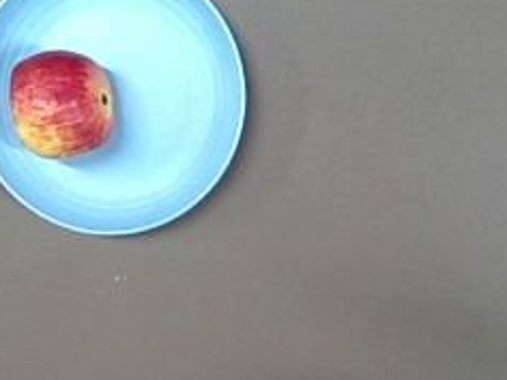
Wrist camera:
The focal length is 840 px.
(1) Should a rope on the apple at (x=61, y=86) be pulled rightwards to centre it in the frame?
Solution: Yes.
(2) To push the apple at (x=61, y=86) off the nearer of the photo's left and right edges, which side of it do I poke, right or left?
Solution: Right.
